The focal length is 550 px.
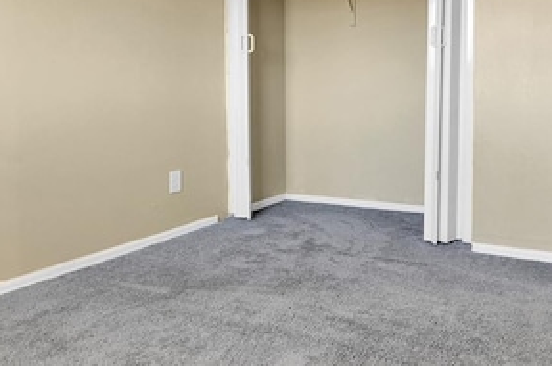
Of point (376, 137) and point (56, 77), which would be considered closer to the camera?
point (56, 77)

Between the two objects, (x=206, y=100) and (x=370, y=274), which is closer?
(x=370, y=274)

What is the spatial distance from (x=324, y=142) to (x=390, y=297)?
6.93 ft

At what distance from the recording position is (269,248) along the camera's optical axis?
3.32 m

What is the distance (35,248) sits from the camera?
3018 mm

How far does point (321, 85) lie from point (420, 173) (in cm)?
108

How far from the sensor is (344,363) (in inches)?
76.2

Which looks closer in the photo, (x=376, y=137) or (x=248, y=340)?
(x=248, y=340)

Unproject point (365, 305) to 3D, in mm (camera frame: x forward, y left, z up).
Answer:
(2396, -392, -512)

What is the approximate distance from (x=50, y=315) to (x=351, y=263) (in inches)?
52.1

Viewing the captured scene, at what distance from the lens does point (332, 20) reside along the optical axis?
4217 millimetres

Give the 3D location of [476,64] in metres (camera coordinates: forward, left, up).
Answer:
(2.87, -1.11, 0.66)

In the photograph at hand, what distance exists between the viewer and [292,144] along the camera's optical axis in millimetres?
4572

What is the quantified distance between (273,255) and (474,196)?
116cm

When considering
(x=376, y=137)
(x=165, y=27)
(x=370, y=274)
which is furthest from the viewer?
(x=376, y=137)

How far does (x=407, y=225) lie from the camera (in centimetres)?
366

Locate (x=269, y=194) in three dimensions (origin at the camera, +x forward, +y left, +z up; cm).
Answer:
(448, 2, -7)

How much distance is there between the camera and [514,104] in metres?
2.78

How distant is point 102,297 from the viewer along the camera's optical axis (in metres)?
2.75

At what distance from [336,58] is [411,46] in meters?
0.64

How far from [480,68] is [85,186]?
2.18 meters

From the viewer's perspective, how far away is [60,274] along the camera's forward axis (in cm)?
310

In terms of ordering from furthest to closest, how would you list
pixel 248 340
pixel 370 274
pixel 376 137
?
1. pixel 376 137
2. pixel 370 274
3. pixel 248 340
